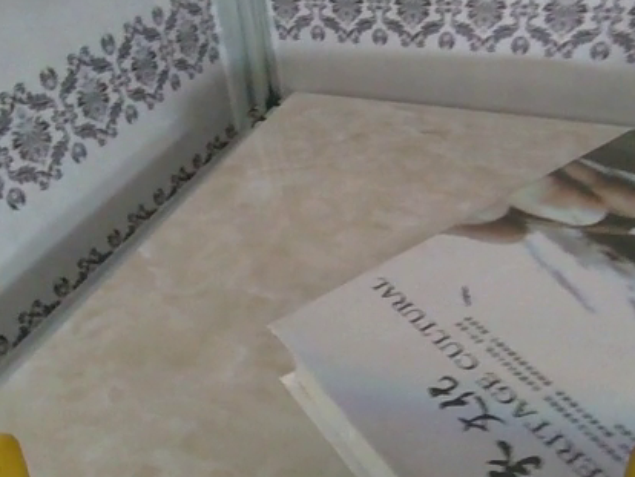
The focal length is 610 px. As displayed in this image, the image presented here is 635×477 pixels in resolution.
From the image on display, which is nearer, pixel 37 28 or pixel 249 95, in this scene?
pixel 37 28

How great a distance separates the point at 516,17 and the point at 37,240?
391 mm

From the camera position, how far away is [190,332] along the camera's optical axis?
1.094ft

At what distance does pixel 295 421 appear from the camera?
11.06 inches

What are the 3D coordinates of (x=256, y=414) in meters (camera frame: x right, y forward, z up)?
(-0.029, 0.286, -0.084)

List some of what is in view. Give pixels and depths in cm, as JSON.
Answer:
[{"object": "white glossy booklet", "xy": [574, 385], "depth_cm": 23.3}]

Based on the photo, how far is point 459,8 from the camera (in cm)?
48.5

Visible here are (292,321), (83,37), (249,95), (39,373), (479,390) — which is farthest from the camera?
(249,95)

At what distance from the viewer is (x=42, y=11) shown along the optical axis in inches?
14.98

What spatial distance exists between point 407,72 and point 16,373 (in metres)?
0.39

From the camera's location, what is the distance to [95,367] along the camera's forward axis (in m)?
0.32

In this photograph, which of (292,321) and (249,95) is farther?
(249,95)

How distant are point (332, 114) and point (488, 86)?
135 millimetres

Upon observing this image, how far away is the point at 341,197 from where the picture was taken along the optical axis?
0.42m

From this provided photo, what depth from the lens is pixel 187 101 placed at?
526mm

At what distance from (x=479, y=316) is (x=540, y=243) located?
61mm

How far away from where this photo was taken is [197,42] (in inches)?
20.58

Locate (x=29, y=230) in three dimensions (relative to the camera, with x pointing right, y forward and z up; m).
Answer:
(-0.192, 0.400, 0.005)
